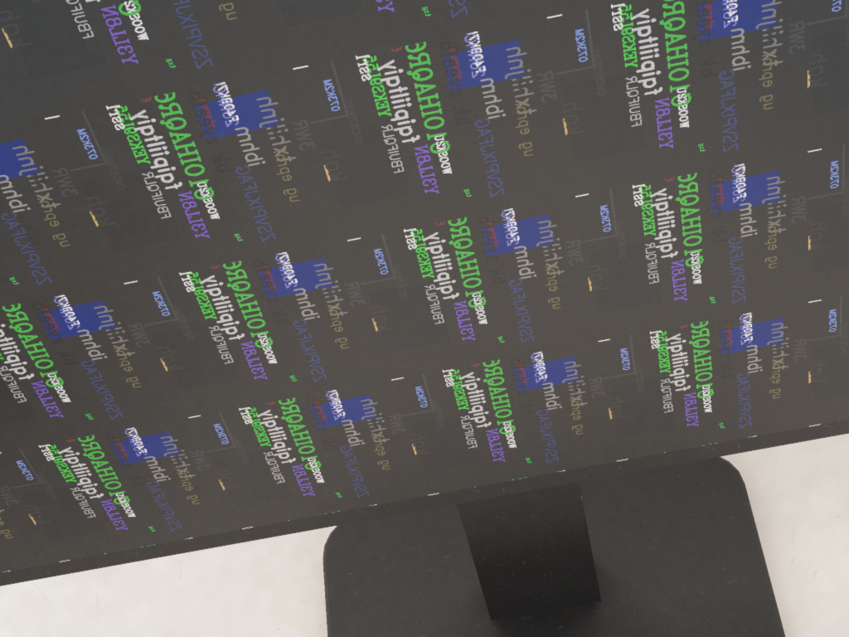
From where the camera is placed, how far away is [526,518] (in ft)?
2.500

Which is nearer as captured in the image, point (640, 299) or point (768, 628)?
point (640, 299)

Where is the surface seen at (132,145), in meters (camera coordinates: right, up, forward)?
(-0.097, 0.057, 0.555)

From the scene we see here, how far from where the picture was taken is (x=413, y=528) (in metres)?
0.869

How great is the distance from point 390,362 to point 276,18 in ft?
0.573

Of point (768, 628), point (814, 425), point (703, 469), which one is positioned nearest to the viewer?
point (814, 425)

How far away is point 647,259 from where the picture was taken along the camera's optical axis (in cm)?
62.1

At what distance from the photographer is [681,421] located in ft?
2.297

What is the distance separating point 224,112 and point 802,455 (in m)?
0.435

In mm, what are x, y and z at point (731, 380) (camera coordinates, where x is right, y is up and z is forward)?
(125, -25, 682)

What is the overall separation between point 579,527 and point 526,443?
0.286ft

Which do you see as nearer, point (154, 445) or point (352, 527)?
point (154, 445)

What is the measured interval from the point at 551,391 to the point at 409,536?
21.6 cm

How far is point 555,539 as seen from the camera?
0.777m

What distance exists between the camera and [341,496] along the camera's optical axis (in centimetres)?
71.8

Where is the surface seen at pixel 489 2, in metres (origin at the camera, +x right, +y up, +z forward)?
(0.020, 0.098, 0.524)

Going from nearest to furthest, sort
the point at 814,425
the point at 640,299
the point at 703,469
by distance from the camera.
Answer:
the point at 640,299 → the point at 814,425 → the point at 703,469

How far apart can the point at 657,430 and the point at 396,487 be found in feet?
0.371

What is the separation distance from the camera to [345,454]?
695 millimetres

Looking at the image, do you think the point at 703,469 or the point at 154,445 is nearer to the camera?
the point at 154,445

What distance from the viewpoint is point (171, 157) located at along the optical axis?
1.839ft

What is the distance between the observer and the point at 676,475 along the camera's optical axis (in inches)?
33.92

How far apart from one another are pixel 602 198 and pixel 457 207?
0.052m
